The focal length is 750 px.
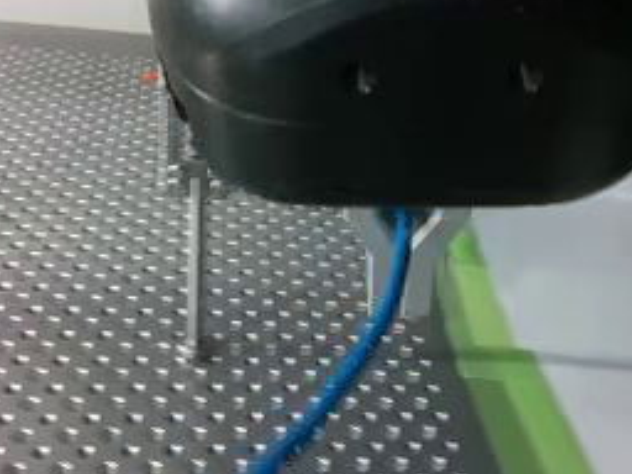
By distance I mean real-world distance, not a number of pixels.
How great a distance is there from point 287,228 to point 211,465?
0.209 meters

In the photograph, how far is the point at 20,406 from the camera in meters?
0.376

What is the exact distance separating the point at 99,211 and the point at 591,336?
336 mm

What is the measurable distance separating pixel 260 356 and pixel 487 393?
0.130 metres

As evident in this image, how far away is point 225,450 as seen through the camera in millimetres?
366

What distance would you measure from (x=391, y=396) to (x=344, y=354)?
0.040 meters

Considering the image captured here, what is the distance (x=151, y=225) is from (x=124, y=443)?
0.184 m

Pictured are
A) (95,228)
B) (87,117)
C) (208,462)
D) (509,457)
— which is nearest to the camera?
(208,462)

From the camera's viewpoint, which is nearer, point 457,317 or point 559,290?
point 457,317

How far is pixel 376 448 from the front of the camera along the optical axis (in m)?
0.379

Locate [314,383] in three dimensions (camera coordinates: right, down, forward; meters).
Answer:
(-0.001, 0.081, 0.409)

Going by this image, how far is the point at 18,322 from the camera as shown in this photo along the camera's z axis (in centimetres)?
42.4

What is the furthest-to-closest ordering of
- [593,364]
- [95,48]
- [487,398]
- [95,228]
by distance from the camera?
[95,48] → [95,228] → [593,364] → [487,398]

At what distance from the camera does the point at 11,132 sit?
0.588 meters

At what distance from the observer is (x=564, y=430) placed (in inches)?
15.86

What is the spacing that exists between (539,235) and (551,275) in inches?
1.98

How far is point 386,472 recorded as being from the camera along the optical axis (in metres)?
0.365

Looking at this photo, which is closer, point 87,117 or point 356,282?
point 356,282

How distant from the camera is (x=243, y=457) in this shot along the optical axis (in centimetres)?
36.3

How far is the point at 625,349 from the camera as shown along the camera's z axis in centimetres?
47.2

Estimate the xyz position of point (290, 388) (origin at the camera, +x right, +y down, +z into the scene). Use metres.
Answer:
(-0.014, 0.083, 0.407)

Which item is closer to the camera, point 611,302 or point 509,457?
point 509,457

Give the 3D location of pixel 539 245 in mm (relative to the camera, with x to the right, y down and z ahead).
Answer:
(168, 6, 560)
